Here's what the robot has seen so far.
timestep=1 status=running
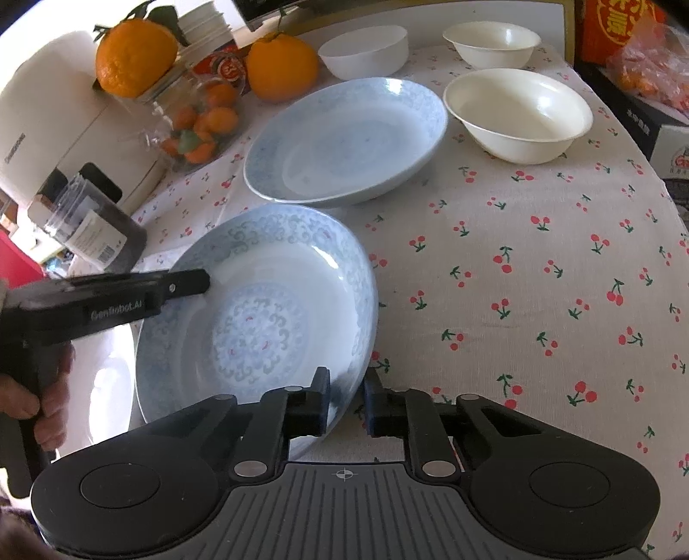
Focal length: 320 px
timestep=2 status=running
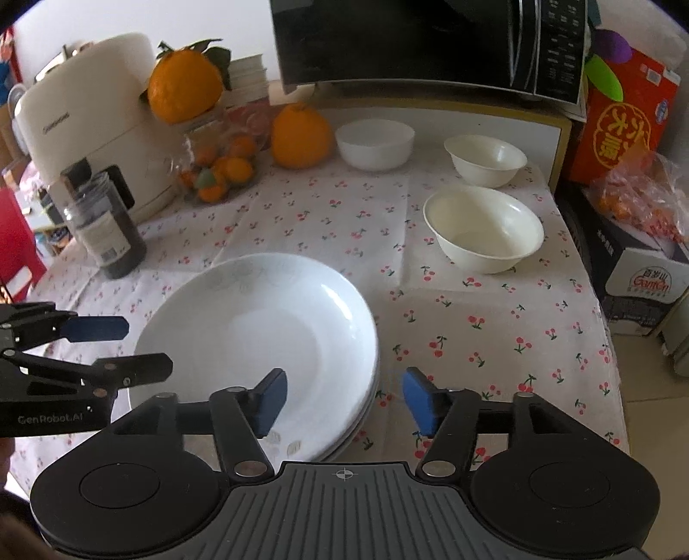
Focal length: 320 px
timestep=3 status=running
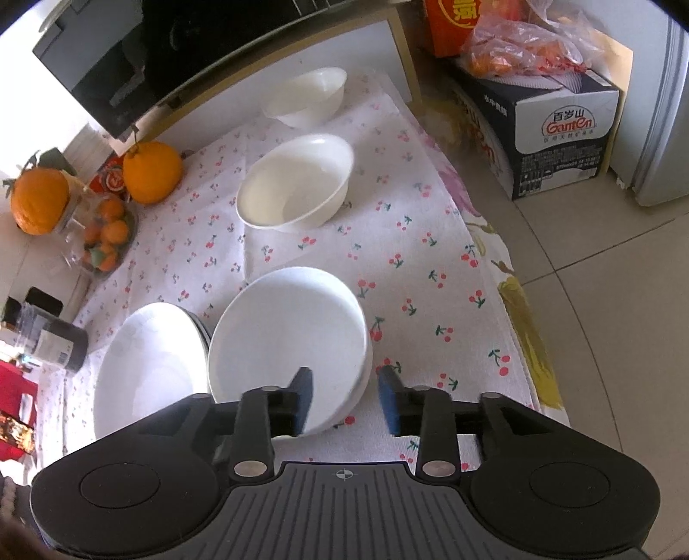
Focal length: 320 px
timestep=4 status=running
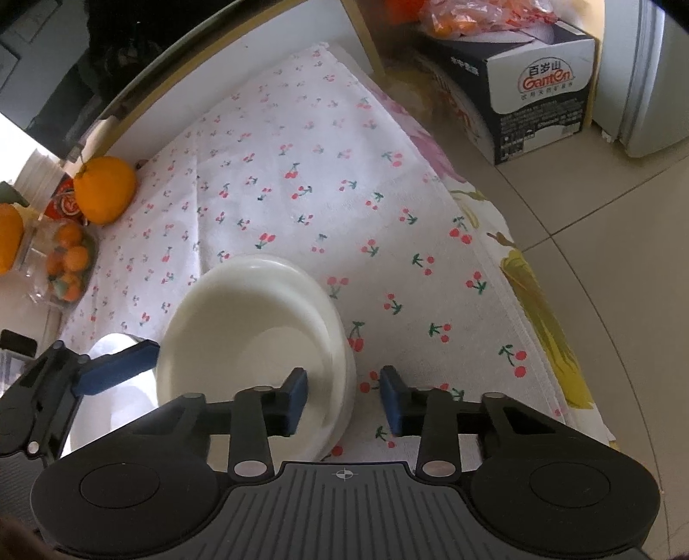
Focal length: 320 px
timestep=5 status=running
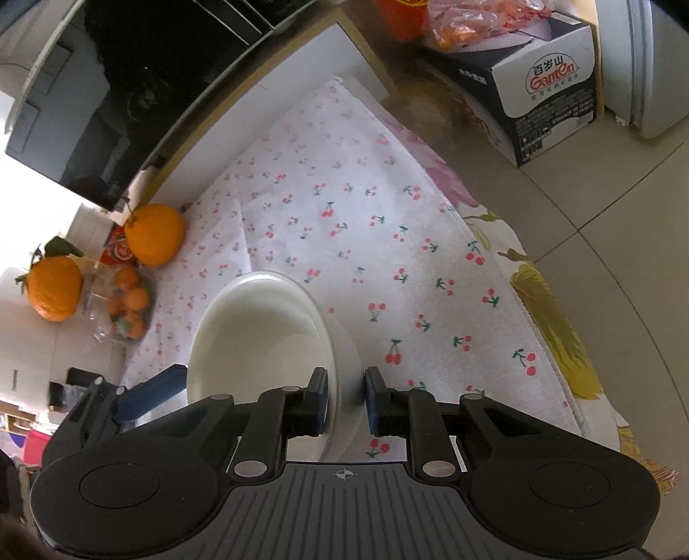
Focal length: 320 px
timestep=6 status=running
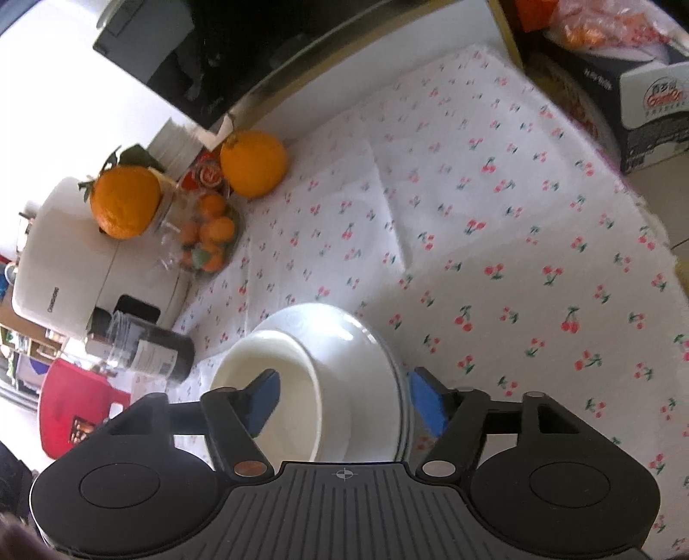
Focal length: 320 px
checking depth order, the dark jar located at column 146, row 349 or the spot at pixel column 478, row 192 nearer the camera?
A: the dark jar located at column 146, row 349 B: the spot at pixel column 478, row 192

B

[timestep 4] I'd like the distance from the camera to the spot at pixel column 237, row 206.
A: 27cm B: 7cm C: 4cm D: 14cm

A

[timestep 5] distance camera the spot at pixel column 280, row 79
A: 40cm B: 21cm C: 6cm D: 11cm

A

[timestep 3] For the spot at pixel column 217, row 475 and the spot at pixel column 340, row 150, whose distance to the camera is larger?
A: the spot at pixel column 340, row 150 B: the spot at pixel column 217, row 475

A

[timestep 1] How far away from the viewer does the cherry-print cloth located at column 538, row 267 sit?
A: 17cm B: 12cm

A

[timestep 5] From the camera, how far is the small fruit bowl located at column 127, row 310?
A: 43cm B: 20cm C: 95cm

A

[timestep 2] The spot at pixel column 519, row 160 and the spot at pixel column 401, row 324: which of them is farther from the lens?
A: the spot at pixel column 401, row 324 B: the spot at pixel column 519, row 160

B

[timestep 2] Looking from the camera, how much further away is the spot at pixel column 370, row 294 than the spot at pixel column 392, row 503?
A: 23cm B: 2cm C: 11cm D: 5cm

A

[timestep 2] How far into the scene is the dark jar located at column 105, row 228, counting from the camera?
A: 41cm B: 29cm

B

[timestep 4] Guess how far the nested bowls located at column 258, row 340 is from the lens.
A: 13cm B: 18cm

B

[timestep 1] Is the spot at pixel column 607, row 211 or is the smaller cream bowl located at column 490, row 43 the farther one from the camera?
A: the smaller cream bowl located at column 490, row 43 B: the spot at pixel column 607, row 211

A

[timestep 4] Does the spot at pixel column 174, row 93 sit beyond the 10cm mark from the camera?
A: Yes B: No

A

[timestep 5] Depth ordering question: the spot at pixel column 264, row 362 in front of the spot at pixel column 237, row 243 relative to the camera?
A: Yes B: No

A

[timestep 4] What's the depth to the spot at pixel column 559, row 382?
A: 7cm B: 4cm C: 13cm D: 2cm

C

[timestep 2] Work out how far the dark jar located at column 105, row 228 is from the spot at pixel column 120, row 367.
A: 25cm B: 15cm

A

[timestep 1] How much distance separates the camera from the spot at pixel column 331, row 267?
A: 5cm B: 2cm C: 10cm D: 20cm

D

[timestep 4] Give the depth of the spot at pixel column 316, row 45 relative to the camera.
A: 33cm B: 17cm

A

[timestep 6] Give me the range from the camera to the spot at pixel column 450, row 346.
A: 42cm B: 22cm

B

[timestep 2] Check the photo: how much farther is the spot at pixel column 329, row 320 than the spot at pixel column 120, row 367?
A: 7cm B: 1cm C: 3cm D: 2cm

A

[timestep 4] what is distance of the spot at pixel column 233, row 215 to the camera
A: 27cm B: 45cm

A

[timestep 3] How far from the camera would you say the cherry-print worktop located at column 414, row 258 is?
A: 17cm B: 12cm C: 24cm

C

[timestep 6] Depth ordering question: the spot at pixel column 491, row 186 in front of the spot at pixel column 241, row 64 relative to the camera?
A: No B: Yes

B

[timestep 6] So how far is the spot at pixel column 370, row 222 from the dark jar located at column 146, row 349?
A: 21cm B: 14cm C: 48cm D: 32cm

D

